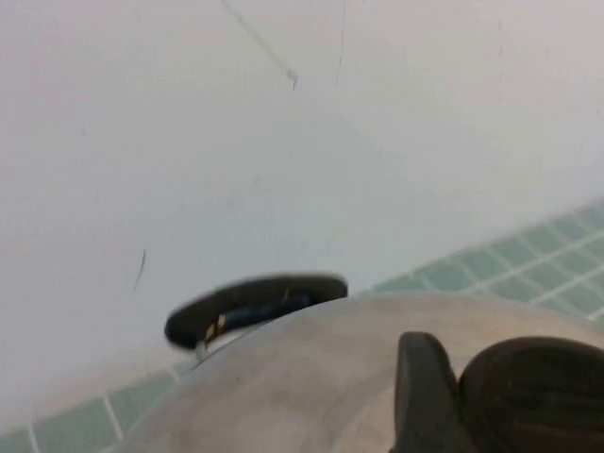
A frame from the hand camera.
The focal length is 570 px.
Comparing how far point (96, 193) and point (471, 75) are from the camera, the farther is point (471, 75).
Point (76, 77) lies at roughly 12.7 inches from the camera.
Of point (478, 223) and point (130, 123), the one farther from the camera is point (478, 223).
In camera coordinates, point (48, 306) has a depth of 14.8 inches.
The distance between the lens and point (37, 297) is 14.5 inches.
